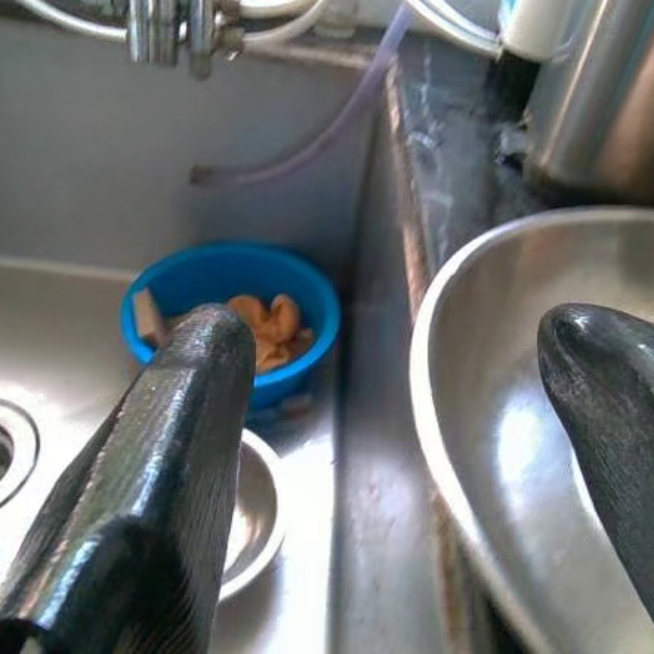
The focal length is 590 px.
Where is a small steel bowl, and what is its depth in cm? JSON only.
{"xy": [255, 539], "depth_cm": 35.7}
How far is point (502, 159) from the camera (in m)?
0.295
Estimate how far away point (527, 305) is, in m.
0.178
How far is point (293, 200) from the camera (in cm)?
47.7
